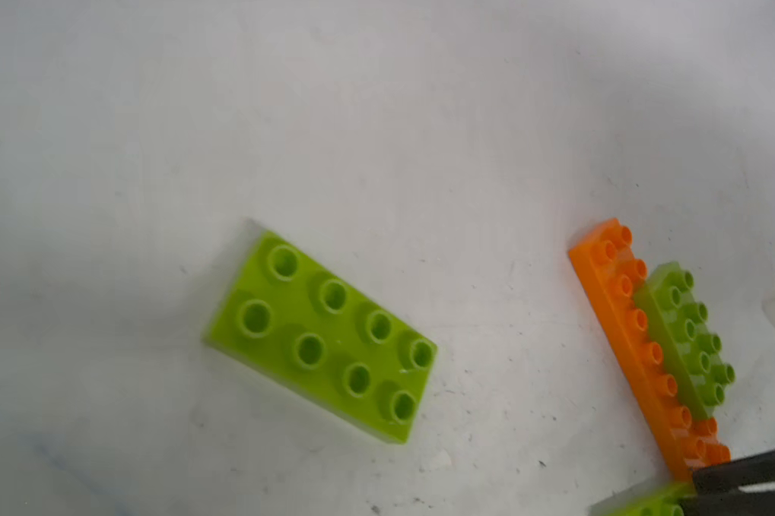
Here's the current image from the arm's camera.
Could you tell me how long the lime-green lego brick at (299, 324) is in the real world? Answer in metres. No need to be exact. It's 0.06 m long.
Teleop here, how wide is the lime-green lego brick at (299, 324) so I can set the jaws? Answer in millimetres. Around 32 mm across.
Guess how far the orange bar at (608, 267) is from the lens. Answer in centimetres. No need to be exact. It's 23 cm away.
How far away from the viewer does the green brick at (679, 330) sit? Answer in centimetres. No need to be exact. That's 23 cm.
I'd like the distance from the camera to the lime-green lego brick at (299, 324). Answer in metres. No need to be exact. Around 0.14 m.
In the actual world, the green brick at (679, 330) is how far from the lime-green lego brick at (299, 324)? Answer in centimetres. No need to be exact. Around 18 cm, point to point.
